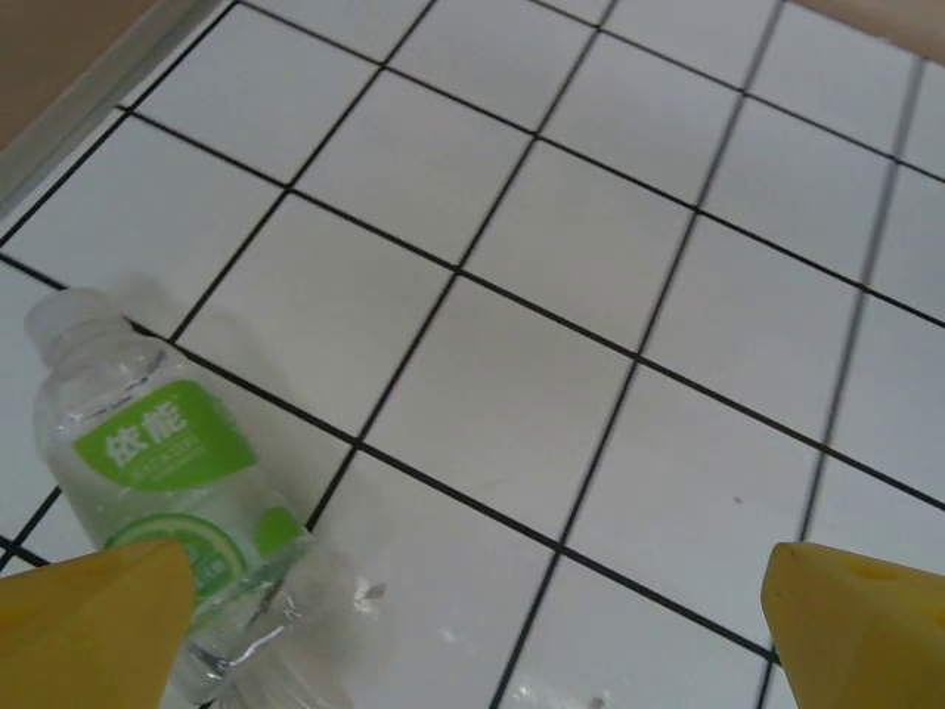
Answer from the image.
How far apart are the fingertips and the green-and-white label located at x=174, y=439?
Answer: 146 mm.
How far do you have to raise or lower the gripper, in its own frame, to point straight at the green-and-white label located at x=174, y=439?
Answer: Down by 40 mm.
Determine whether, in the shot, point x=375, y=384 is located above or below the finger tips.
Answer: Above.
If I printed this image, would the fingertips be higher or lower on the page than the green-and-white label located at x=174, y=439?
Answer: Lower.
